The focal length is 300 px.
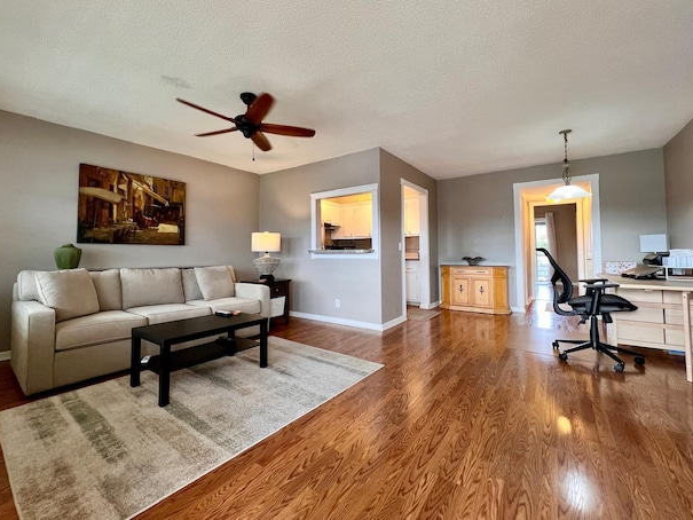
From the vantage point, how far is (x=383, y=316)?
398cm

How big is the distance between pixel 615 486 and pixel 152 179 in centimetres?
503

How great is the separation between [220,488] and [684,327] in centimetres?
351

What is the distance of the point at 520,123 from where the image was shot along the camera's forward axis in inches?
131

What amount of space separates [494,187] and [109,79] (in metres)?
5.49

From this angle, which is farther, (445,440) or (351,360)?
(351,360)

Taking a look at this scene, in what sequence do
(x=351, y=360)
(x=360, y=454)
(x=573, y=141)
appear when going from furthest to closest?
1. (x=573, y=141)
2. (x=351, y=360)
3. (x=360, y=454)

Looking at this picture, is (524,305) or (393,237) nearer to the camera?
(393,237)

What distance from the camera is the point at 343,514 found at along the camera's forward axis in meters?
1.18

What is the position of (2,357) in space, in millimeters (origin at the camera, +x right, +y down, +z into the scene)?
(-3399, 970, 2895)

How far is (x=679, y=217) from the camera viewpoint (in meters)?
3.67

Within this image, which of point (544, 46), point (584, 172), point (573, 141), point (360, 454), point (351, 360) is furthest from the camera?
point (584, 172)

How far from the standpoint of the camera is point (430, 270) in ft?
18.0

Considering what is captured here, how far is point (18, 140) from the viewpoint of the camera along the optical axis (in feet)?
9.80

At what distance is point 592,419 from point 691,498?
0.59m

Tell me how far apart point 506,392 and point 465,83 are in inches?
98.0

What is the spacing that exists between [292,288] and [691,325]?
4460mm

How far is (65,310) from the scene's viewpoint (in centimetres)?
256

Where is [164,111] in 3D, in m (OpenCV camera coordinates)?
(-1.84, -1.50, 2.98)

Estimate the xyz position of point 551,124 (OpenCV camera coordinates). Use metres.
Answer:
(2.29, -1.52, 3.36)

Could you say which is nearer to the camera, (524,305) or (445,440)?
(445,440)

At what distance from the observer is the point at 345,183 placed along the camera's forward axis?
4.28 m

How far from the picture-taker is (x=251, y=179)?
5212 mm
